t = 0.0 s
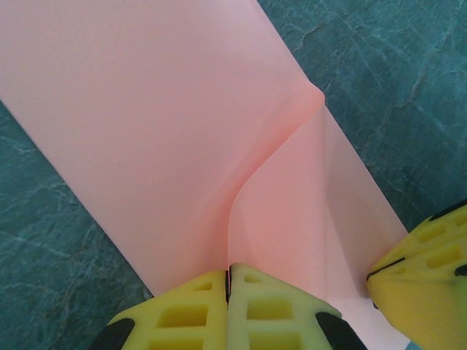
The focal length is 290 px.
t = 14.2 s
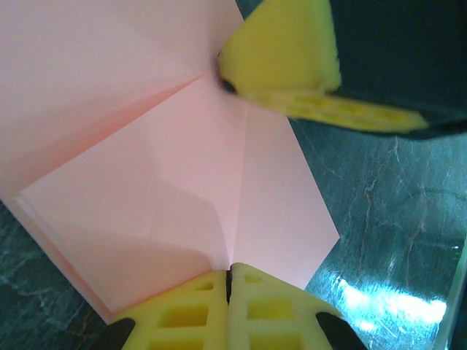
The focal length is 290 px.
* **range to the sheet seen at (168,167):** 86 mm
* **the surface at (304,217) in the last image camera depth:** 124 mm
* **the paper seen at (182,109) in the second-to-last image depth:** 98 mm
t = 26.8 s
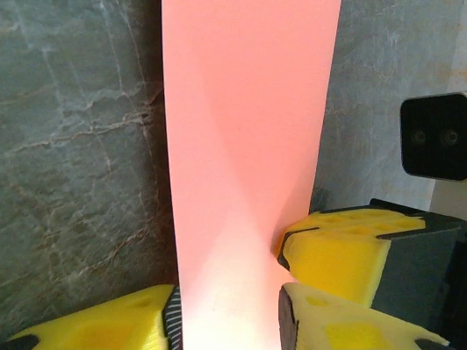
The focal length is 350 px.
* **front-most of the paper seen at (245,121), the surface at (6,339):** the surface at (6,339)
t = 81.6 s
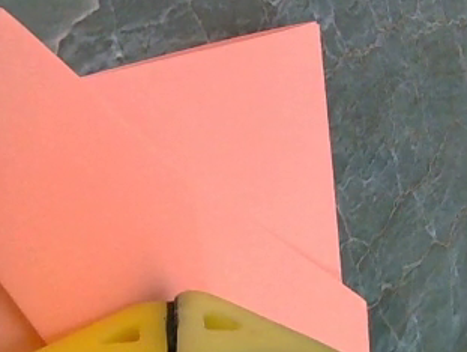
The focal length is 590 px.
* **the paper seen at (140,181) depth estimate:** 89 mm
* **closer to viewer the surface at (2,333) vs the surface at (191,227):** the surface at (2,333)
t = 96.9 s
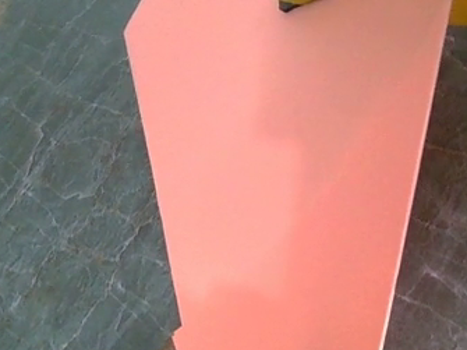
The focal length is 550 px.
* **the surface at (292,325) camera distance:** 102 mm
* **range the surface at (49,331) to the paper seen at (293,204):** 94 mm
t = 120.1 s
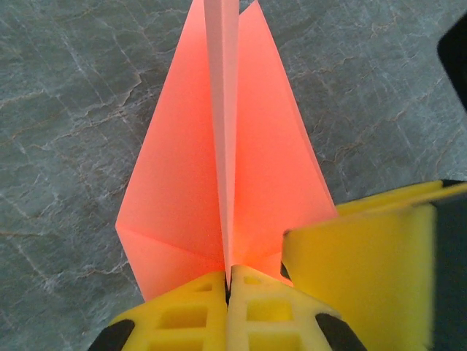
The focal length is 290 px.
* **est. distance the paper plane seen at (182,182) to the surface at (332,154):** 103 mm
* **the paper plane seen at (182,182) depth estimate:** 141 mm
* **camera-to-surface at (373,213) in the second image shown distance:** 162 mm
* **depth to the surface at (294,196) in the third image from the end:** 119 mm
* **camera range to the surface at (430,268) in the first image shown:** 88 mm
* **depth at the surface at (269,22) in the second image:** 79 mm
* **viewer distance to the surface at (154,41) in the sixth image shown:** 145 mm
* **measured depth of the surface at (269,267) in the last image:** 149 mm
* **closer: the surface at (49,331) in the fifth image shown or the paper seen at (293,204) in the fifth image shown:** the paper seen at (293,204) in the fifth image shown
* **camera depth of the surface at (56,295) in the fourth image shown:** 81 mm
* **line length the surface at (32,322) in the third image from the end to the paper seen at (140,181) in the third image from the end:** 25 mm
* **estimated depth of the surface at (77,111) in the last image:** 126 mm
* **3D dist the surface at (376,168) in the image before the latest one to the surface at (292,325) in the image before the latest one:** 37 mm
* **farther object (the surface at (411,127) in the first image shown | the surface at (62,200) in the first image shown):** the surface at (411,127) in the first image shown
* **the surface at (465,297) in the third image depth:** 150 mm
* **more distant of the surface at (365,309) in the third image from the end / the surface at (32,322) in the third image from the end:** the surface at (365,309) in the third image from the end
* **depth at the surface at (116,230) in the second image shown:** 75 mm
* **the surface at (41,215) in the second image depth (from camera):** 66 mm
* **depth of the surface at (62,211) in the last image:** 119 mm
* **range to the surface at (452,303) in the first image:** 79 mm
